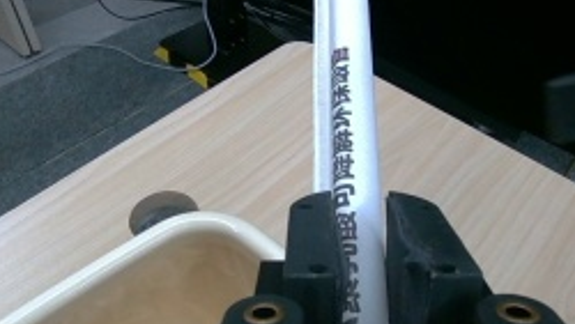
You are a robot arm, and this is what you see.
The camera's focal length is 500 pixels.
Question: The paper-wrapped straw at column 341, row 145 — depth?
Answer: 4.7 in

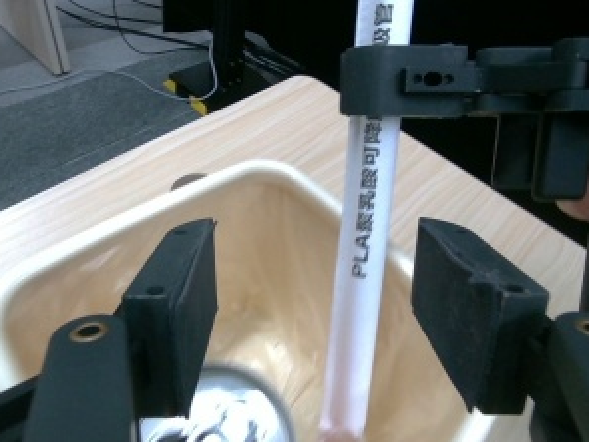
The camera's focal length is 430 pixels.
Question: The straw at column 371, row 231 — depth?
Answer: 6.0 in

